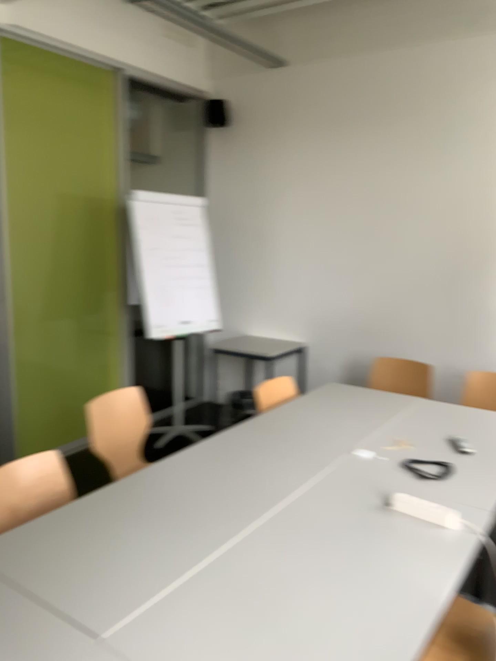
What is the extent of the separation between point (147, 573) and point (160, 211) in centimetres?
298

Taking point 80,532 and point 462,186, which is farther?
point 462,186

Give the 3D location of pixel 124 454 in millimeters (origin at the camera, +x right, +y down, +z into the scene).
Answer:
(-621, 663, 2811)

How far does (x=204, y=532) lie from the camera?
1701 mm

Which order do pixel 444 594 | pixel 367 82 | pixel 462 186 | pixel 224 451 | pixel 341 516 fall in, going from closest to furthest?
pixel 444 594 → pixel 341 516 → pixel 224 451 → pixel 462 186 → pixel 367 82

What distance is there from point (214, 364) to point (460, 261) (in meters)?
2.06

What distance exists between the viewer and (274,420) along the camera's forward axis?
108 inches

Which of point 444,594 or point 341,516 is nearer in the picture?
point 444,594

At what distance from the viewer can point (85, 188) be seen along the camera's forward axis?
407 cm

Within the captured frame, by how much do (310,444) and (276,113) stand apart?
3.34 meters

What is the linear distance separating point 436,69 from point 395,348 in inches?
82.3

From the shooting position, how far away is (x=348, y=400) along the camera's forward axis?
10.5 feet

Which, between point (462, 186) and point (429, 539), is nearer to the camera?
point (429, 539)

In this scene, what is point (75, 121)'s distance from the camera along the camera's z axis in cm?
391

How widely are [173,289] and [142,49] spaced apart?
1.87 metres

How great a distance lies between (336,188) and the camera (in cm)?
459

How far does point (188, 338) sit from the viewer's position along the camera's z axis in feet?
13.9

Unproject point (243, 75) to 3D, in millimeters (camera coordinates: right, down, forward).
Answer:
(-37, -2206, 4941)

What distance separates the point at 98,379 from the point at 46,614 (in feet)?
10.2

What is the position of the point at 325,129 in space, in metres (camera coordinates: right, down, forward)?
(0.65, -1.60, 4.58)

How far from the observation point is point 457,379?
4.18 metres

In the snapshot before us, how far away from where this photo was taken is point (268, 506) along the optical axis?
188 cm

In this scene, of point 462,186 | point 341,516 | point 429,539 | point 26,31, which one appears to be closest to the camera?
point 429,539
